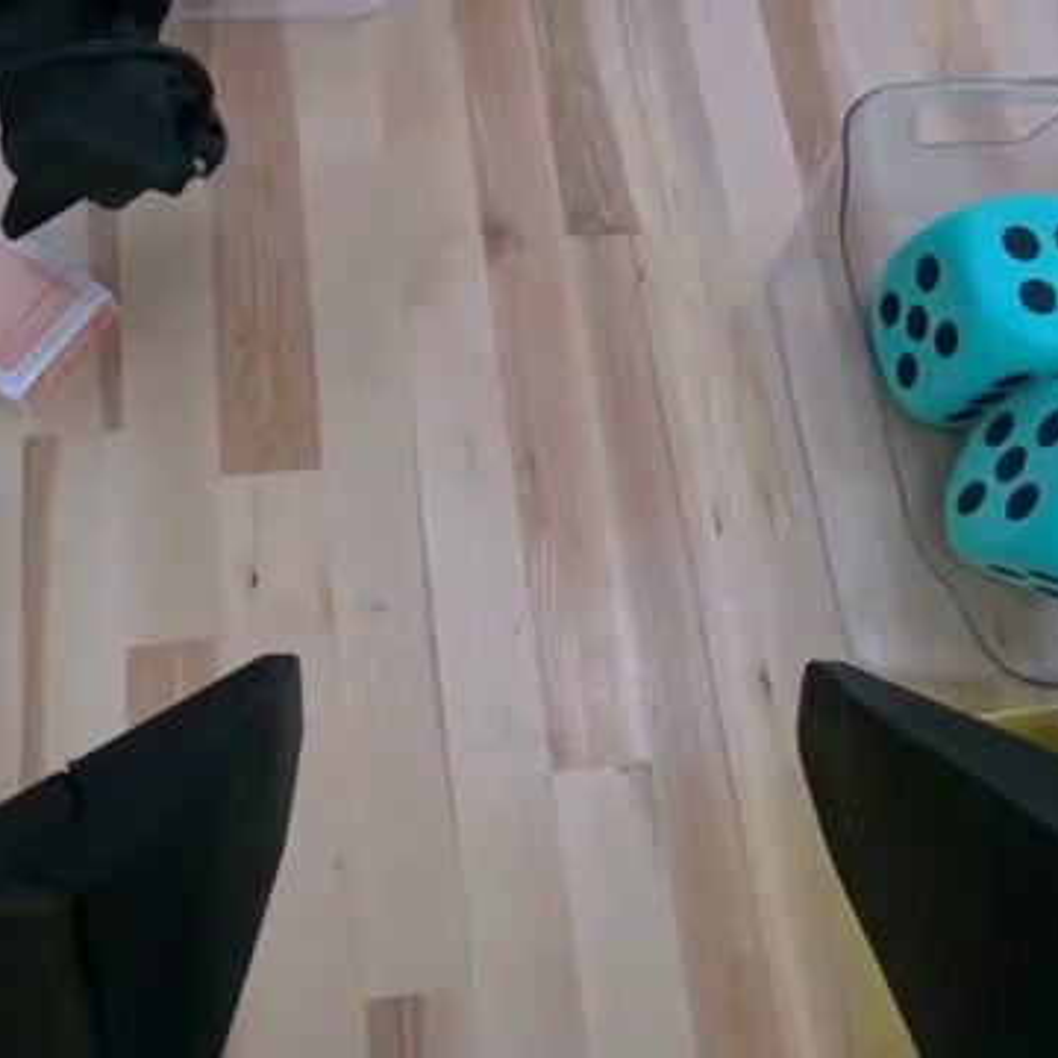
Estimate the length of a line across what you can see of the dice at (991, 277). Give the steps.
True span ≈ 7.9 cm
Edge pixels: (968, 210), (1028, 382)
Apparent span = √((1028 - 968)² + (382 - 210)²) = 182 px
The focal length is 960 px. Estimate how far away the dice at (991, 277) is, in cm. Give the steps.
Depth = focal length · true span / apparent span = 960 · 7.9 / 182 = 41.7 cm
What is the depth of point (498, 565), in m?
0.437
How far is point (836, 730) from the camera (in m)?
0.097
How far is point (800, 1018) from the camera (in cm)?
39.4
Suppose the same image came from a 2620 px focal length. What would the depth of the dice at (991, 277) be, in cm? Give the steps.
Depth = focal length · true span / apparent span = 2620 · 7.9 / 182 = 113.7 cm
